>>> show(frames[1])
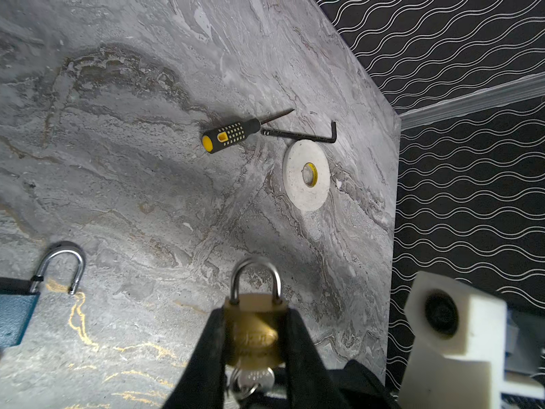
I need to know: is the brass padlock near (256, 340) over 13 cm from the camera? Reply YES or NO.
NO
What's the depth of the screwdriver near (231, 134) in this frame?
27.6 cm
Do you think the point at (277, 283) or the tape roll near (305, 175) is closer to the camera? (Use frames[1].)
The point at (277, 283)
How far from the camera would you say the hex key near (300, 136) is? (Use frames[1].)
39.8 cm
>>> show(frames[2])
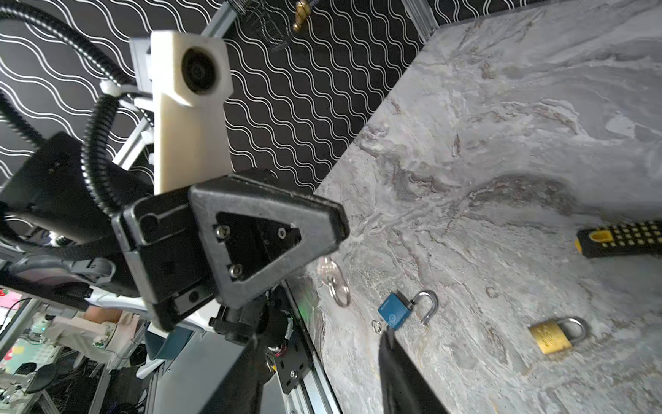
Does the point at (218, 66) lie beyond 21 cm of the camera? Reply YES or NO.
NO
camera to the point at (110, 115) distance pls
14.2 cm
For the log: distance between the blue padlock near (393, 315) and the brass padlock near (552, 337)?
16.8 cm
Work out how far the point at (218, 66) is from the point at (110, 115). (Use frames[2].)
7.0 cm
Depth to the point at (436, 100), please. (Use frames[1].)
68.7 cm
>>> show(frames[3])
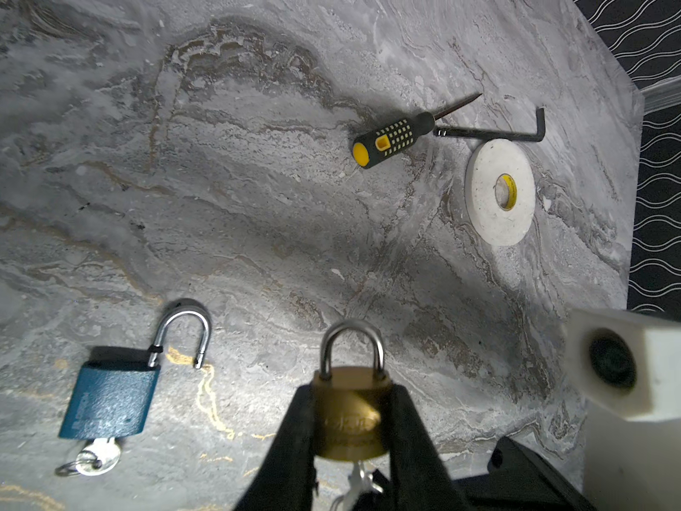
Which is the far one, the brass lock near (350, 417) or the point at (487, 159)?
The point at (487, 159)
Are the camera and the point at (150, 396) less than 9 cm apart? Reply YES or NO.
NO
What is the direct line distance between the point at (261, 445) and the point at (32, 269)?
17.3 cm
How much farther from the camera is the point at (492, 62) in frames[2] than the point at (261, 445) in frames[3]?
26.9 cm
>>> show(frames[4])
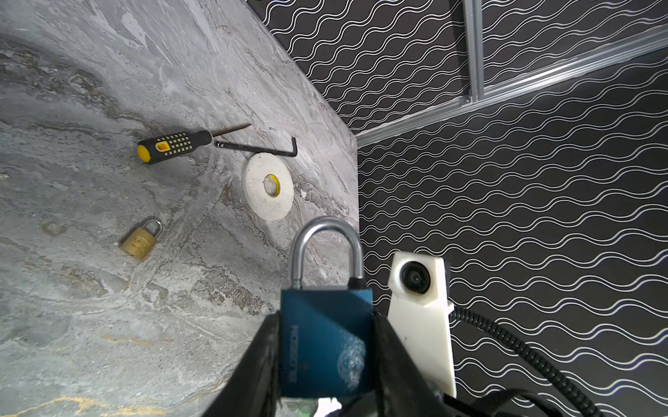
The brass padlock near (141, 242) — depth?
24.8 cm
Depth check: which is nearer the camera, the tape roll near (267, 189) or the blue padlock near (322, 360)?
The blue padlock
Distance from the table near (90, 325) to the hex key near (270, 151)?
32.5 cm
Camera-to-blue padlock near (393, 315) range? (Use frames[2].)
36.4 cm
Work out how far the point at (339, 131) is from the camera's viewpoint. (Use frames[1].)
49.3 cm
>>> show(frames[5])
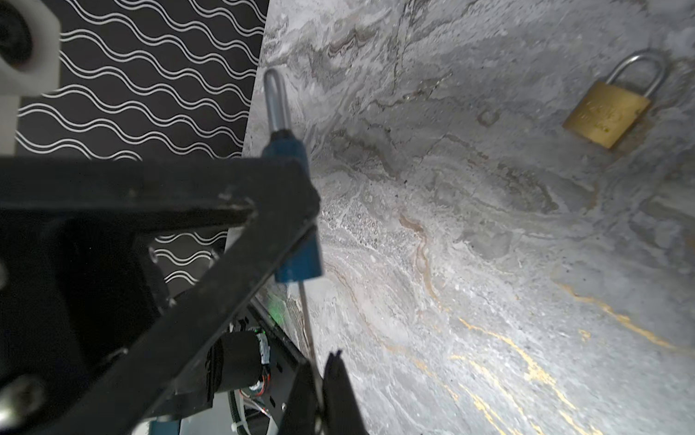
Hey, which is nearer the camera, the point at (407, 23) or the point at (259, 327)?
The point at (407, 23)
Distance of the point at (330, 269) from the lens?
33.0 cm
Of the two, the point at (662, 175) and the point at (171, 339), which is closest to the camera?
The point at (171, 339)
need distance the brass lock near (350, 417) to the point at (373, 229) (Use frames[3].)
18.9 cm
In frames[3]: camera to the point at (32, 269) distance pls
16.3 cm
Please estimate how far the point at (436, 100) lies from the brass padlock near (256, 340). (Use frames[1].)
84.1 cm
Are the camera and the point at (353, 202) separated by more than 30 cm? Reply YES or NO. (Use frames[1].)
YES
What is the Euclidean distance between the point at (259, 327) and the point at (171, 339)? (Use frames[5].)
38.2 cm
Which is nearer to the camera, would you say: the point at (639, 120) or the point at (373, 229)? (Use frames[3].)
The point at (373, 229)
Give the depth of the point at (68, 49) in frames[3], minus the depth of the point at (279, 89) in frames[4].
-35.4 cm
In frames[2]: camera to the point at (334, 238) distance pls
10.7 cm
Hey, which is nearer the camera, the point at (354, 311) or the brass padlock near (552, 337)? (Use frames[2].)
The brass padlock near (552, 337)
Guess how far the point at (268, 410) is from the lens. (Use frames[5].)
38.1 cm
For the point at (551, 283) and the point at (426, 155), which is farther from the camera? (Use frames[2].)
The point at (426, 155)
